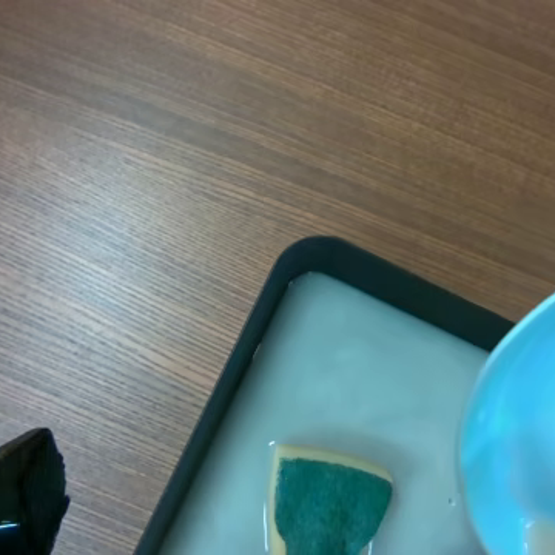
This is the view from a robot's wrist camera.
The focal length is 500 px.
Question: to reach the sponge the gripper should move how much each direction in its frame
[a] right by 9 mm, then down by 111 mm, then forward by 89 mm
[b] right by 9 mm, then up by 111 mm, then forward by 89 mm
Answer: a

